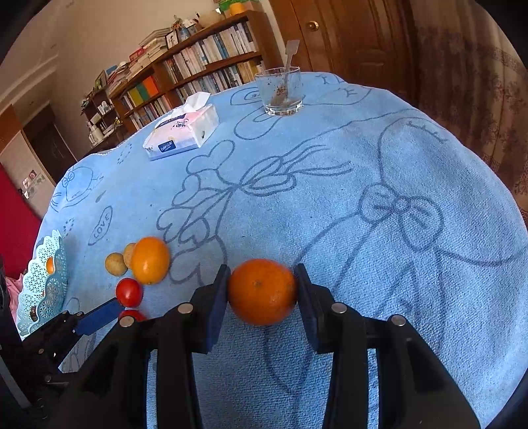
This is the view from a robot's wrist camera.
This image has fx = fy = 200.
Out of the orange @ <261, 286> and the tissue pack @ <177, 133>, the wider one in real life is the tissue pack.
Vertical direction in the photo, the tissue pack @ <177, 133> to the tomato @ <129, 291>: down.
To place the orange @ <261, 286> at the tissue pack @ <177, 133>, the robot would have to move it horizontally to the left in the image.
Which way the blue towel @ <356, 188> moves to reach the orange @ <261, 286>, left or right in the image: left.
